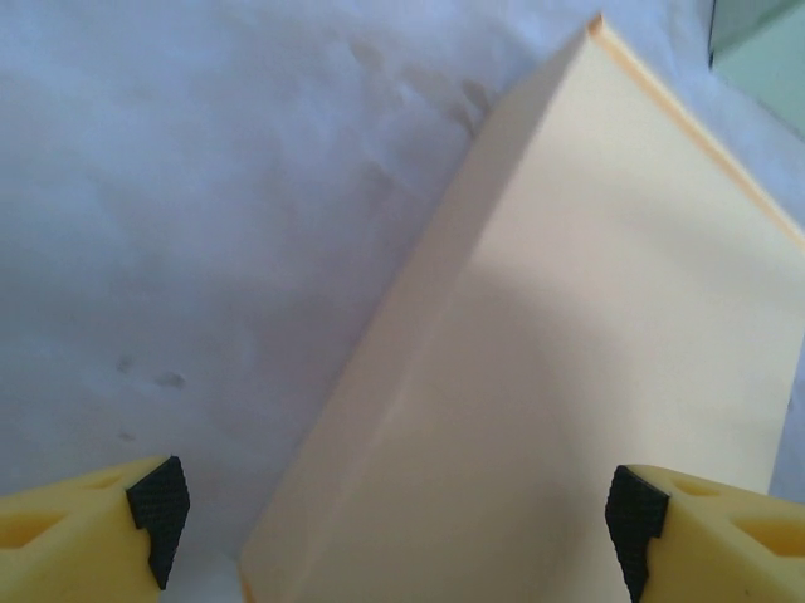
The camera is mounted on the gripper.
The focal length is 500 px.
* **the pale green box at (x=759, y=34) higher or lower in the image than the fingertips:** Higher.
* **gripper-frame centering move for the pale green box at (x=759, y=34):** Right 143 millimetres, up 83 millimetres.
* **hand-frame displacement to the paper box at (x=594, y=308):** Right 45 millimetres, up 22 millimetres, forward 32 millimetres.
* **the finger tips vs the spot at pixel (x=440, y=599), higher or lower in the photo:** Higher.
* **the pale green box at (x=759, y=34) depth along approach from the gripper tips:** 154 millimetres.
